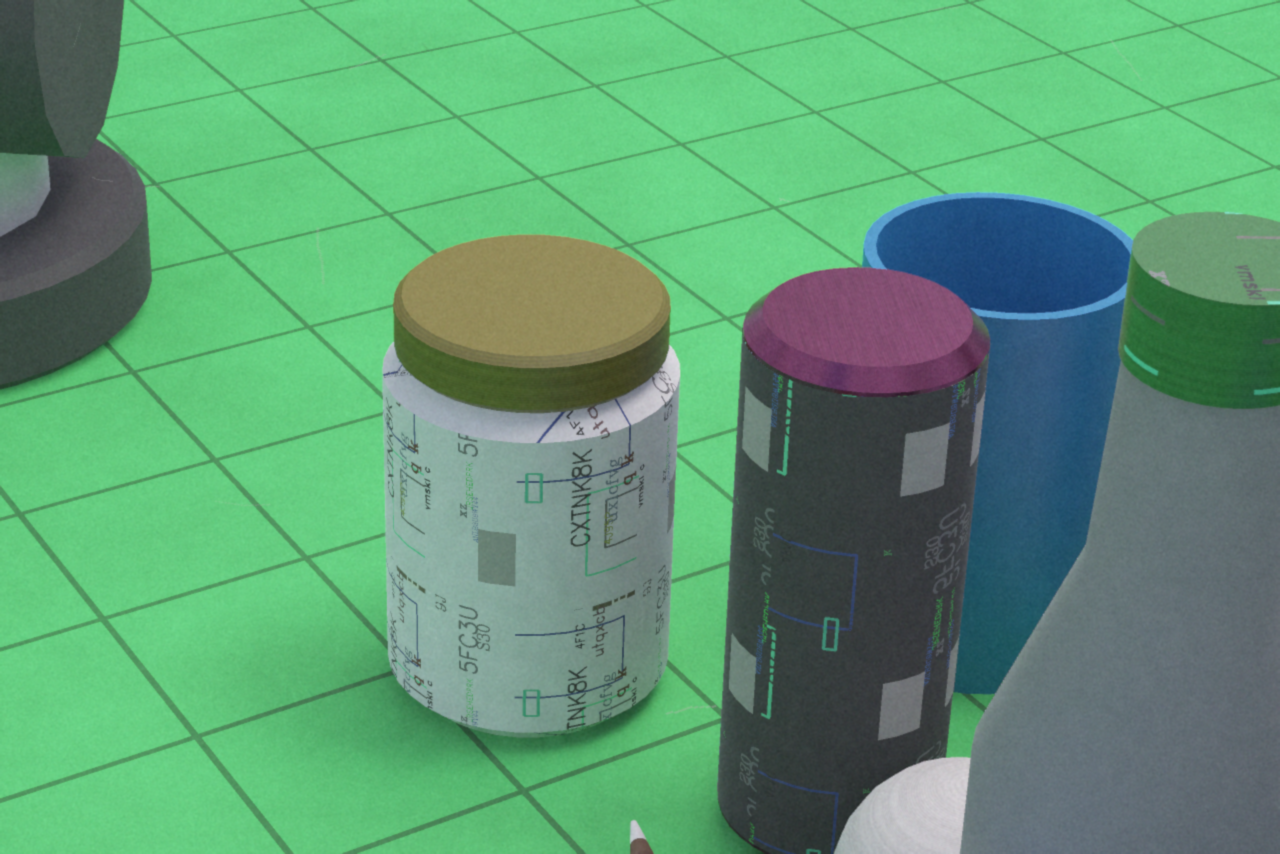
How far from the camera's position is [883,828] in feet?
1.892

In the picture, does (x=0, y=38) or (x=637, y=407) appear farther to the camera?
(x=0, y=38)

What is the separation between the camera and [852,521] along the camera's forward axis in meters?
0.587

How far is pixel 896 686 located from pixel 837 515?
4.8 cm

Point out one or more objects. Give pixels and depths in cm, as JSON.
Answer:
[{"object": "jar", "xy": [529, 483], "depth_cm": 63.7}]

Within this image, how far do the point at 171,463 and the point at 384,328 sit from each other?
9.9 cm

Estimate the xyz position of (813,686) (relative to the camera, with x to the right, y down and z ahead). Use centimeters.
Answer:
(3.8, 5.7, 61.0)

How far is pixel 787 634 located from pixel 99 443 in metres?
0.269

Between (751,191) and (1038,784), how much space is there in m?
0.538

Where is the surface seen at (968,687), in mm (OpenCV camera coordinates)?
(83, 66, 701)

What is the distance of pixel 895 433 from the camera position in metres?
0.576

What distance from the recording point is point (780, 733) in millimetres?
620

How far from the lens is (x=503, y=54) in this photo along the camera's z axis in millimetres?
1050

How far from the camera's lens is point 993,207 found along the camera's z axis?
2.315 feet

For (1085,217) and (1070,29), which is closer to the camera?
(1085,217)

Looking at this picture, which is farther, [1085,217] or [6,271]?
[6,271]

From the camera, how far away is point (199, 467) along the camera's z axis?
2.579ft

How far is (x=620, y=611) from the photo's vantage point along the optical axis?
66.5 cm
